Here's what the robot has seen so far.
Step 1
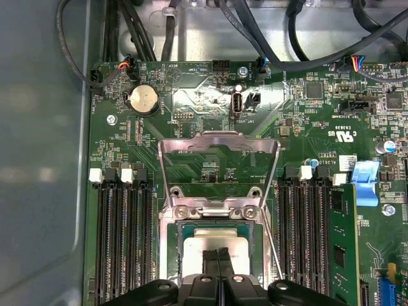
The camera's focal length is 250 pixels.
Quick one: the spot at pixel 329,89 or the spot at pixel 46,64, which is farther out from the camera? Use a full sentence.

Comparing the spot at pixel 46,64 with the spot at pixel 329,89, the object at greater depth is the spot at pixel 329,89.

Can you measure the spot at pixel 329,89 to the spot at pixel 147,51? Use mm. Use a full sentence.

In the real scene, the spot at pixel 329,89 and the spot at pixel 147,51 are separated by 141 mm, point to point.

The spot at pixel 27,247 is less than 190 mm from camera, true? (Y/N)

Y

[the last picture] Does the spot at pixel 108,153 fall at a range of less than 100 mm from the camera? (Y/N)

N

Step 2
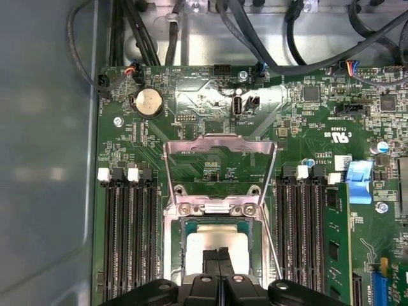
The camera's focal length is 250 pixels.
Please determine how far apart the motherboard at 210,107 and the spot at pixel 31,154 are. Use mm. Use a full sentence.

The spot at pixel 31,154 lies at a distance from the motherboard at 210,107 of about 118 mm.

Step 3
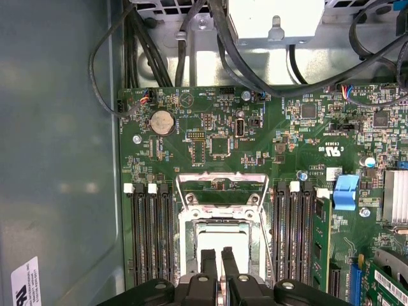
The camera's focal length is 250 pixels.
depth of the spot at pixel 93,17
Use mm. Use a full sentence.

From the look of it, the spot at pixel 93,17 is 185 mm from the camera.

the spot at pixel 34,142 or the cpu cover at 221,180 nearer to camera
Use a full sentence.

When the spot at pixel 34,142 and the cpu cover at 221,180 are compared by distance to the camera, the closer is the spot at pixel 34,142.

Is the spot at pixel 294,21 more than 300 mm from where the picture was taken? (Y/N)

N

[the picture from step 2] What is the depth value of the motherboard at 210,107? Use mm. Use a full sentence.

The distance from the camera to the motherboard at 210,107 is 192 mm.

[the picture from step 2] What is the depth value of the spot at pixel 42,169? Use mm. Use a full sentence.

The photo places the spot at pixel 42,169 at a depth of 132 mm.

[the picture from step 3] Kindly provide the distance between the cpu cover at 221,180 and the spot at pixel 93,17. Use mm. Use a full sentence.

The distance from the cpu cover at 221,180 to the spot at pixel 93,17 is 161 mm.

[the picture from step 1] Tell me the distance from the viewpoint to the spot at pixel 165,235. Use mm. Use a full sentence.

The depth at the spot at pixel 165,235 is 172 mm.

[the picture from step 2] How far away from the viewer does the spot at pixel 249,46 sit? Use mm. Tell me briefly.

The spot at pixel 249,46 sits 150 mm from the camera.

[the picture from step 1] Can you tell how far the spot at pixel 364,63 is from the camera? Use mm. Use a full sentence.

The distance between the lens and the spot at pixel 364,63 is 185 mm.

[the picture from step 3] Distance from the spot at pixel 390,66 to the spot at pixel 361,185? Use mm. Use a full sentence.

The spot at pixel 361,185 and the spot at pixel 390,66 are 98 mm apart.

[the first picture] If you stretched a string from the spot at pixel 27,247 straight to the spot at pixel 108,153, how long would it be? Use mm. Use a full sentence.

The distance from the spot at pixel 27,247 to the spot at pixel 108,153 is 76 mm.

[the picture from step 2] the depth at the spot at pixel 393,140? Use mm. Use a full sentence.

The camera sees the spot at pixel 393,140 at a depth of 187 mm.

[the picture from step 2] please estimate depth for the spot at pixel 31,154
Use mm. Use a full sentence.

In camera coordinates, the spot at pixel 31,154 has a depth of 125 mm.

